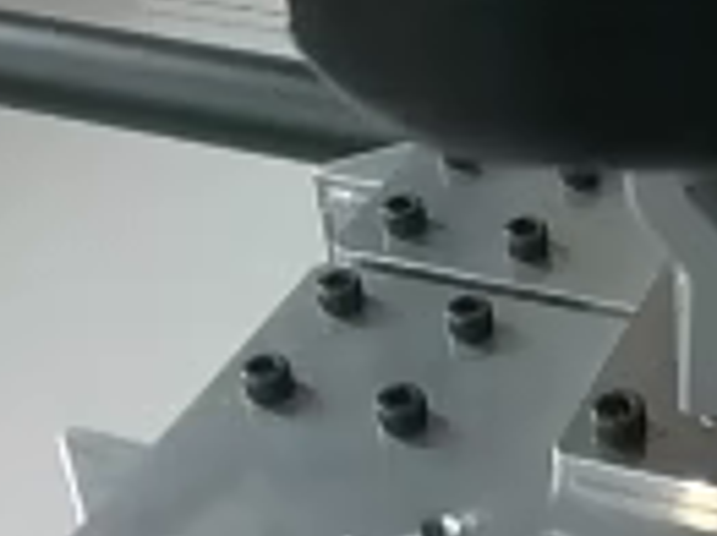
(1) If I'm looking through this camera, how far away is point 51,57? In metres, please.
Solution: Around 0.525 metres.
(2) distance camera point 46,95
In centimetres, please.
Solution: Around 52.8 centimetres.
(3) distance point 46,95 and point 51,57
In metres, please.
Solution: Around 0.012 metres.
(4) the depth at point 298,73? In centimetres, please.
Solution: Around 49.4 centimetres.
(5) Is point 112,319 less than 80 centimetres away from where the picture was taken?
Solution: No.
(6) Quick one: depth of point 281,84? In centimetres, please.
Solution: Around 49.0 centimetres.
